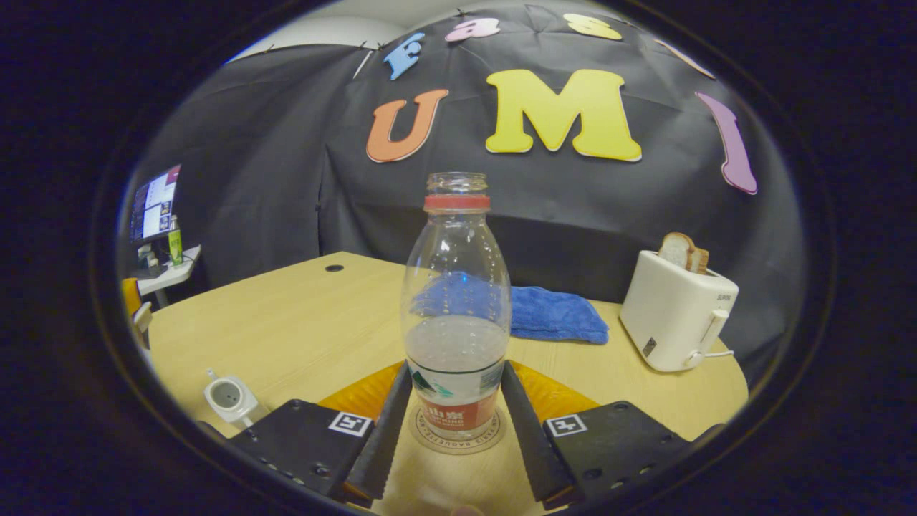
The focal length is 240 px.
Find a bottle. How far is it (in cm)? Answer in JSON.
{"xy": [456, 278], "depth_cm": 9.7}
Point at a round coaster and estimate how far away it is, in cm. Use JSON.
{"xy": [440, 445], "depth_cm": 13.9}
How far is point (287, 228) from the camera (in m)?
0.84
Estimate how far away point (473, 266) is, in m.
0.10
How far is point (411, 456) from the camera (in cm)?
13.1
